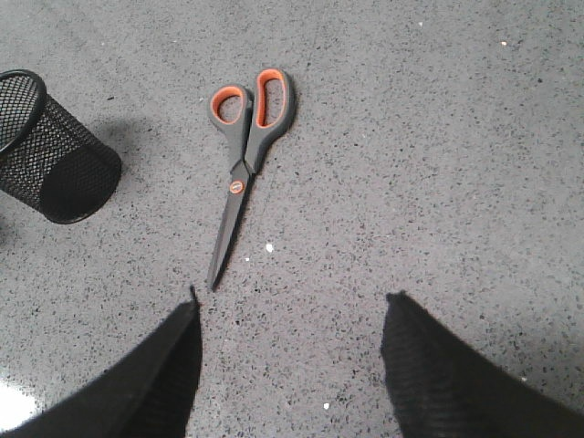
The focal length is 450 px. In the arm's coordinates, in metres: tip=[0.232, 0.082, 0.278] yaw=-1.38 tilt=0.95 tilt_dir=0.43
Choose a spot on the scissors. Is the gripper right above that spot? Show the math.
Scissors: at (250, 136)
Going straight down, the gripper lands at: (393, 410)
Offset right in the picture ≈ -0.082 m
Offset up in the picture ≈ 0.205 m
Picture right, in the arm's axes = (cos(yaw), sin(yaw)) = (cos(-1.38), sin(-1.38)) = (0.190, -0.982)
Picture up, in the arm's axes = (-sin(yaw), cos(yaw)) = (0.982, 0.190)
Move = offset right * picture right + offset up * picture up = -0.082 * (0.190, -0.982) + 0.205 * (0.982, 0.190) = (0.186, 0.119) m
New position = tip + move = (0.232, 0.082) + (0.186, 0.119) = (0.418, 0.201) m
Distance to move = sqrt(0.186^2 + 0.119^2) = 0.221 m
Lined up (within 0.02 m)? 0.221 >= 0.02, so no
